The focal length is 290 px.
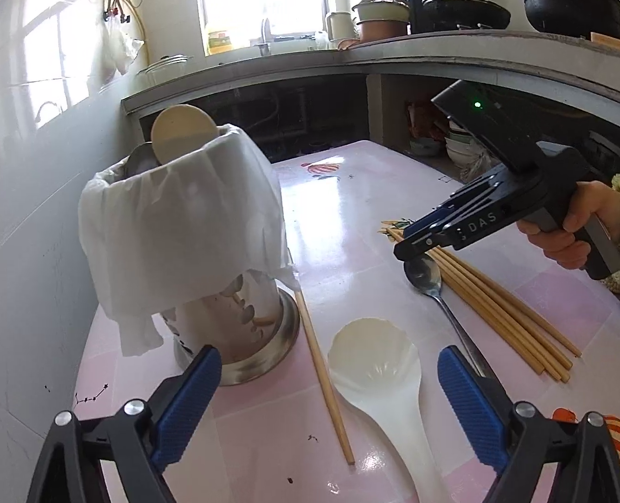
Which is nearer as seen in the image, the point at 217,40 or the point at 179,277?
the point at 179,277

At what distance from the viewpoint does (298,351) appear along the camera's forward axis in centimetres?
22.4

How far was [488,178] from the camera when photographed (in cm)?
22.7

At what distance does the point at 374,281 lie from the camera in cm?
29.0

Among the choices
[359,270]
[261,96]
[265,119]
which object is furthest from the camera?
[265,119]

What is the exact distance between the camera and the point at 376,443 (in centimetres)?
15.1

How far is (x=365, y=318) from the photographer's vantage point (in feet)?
0.786

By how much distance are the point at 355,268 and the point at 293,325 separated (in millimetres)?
104

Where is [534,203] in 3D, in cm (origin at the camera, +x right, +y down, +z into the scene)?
(15.8, -3.8, 15.6)

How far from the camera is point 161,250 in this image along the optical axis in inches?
4.98

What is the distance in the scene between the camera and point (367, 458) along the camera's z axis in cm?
14.3

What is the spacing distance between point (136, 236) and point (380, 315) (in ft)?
0.684

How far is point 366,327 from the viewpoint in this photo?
0.751ft

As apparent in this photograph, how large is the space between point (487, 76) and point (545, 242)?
0.490 m

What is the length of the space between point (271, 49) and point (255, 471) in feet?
5.965

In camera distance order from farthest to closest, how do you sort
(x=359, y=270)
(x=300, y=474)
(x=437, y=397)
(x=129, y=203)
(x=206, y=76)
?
(x=206, y=76) → (x=359, y=270) → (x=437, y=397) → (x=300, y=474) → (x=129, y=203)

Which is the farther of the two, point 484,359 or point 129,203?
point 484,359

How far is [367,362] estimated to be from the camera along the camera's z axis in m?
0.203

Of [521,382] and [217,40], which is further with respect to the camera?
[217,40]

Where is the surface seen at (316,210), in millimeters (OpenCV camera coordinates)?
(9, -61, 430)

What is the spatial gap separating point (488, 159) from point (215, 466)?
2.812ft

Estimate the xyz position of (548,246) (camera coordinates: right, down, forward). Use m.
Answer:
(0.207, -0.009, 0.187)

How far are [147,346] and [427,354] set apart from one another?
0.674 ft
